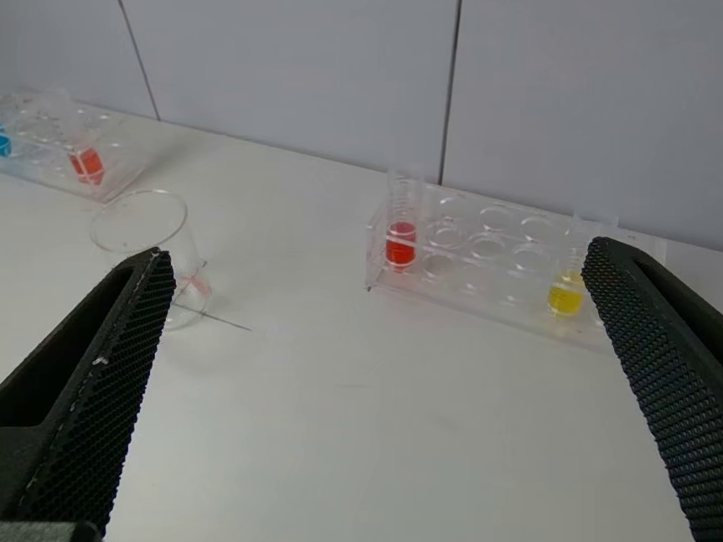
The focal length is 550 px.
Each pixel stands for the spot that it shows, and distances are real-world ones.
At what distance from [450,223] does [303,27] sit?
25.1 cm

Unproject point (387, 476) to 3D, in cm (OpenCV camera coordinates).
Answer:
(1.8, 14.8, 39.2)

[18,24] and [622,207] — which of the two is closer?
[622,207]

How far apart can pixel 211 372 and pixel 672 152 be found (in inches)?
17.94

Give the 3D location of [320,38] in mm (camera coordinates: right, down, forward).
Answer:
(-43, -239, 563)

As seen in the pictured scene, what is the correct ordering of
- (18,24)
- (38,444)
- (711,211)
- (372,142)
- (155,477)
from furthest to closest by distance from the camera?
(18,24) → (372,142) → (711,211) → (155,477) → (38,444)

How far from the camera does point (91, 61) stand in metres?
0.716

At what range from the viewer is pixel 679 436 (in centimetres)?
9.1

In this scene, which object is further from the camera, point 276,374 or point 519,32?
point 519,32

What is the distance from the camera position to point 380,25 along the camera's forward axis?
20.83 inches

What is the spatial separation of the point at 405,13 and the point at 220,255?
0.292 m

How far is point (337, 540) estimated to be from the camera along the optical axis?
1.182ft

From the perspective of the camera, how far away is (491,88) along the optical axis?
531 mm

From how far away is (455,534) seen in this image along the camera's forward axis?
363mm

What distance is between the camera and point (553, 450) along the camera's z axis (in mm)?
405

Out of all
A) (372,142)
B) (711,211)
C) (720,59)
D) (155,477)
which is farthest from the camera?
(372,142)

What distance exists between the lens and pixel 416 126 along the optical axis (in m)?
0.592

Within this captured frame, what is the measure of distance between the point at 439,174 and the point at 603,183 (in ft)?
0.556

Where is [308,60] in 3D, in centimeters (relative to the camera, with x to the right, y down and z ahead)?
(-5.7, -22.5, 58.7)

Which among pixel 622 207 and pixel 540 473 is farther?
pixel 622 207

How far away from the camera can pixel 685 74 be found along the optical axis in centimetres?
46.1

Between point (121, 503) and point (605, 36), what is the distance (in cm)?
52.6

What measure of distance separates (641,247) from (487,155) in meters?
0.178
